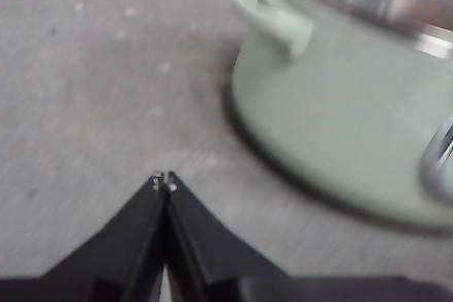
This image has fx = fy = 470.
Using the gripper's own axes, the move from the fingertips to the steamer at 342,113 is 5 inches right, 2 inches down and 6 inches forward.
